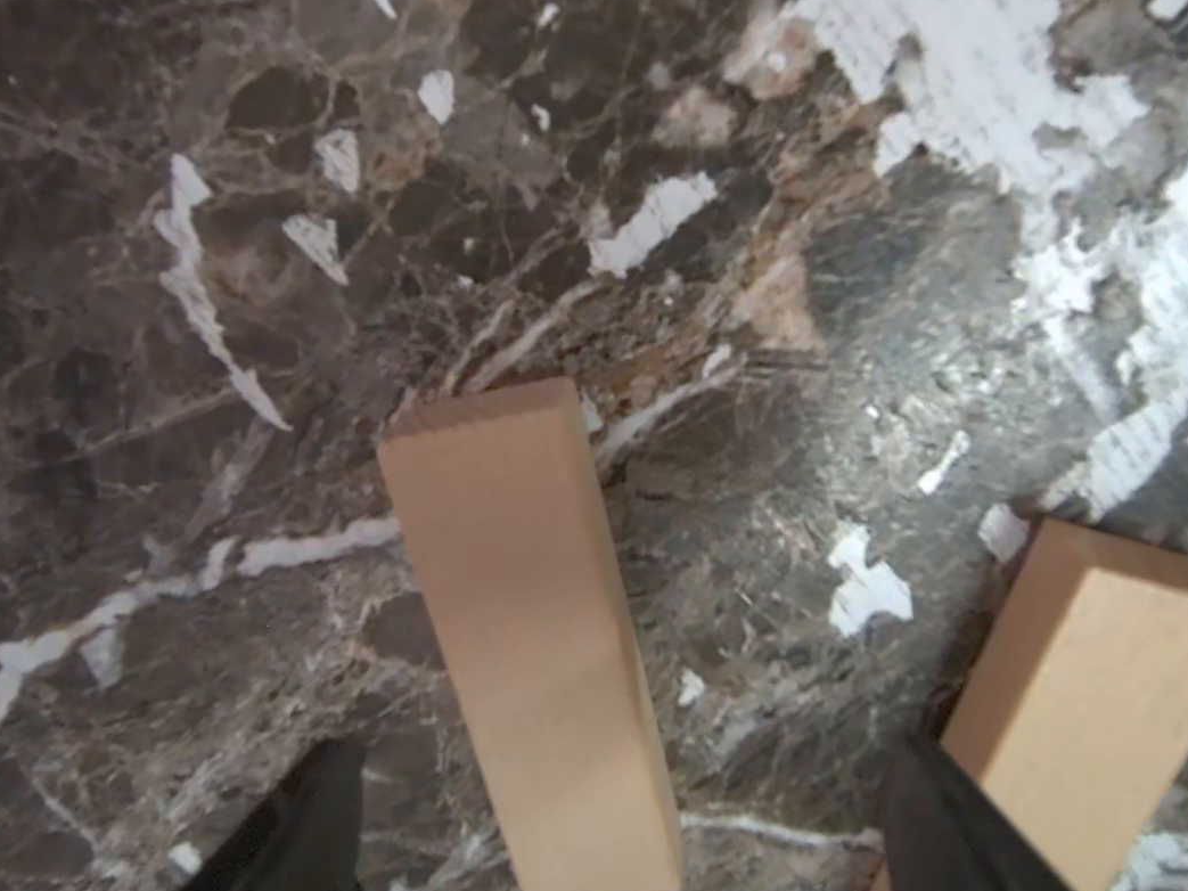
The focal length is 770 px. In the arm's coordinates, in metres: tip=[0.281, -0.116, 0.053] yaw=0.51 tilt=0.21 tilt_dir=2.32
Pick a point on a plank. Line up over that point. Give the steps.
Plank: at (525, 652)
Going straight down, the gripper lands at: (632, 649)
Offset right in the picture ≈ -0.017 m
Offset up in the picture ≈ -0.001 m
Picture right, in the arm's axes = (cos(yaw), sin(yaw)) = (cos(0.51), sin(0.51)) = (0.873, 0.488)
Picture up, in the arm's axes = (-sin(yaw), cos(yaw)) = (-0.488, 0.873)
Move = offset right × picture right + offset up × picture up = -0.017 × (0.873, 0.488) + (-0.001) × (-0.488, 0.873) = (-0.014, -0.009) m
New position = tip + move = (0.281, -0.116) + (-0.014, -0.009) = (0.267, -0.125) m
Distance to move = √((-0.014)² + (-0.009)²) = 0.017 m
Lined up to begin with (within 0.02 m)? 0.017 < 0.02, so yes
